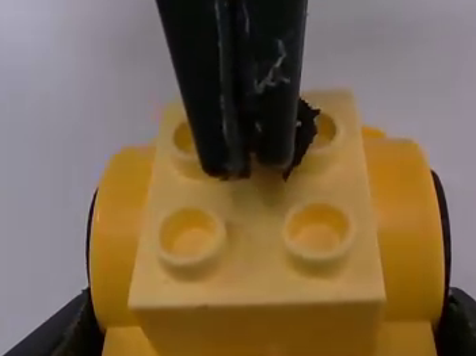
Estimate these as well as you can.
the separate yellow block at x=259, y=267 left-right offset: Left: 0.2 cm
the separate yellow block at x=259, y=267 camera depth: 6.9 cm
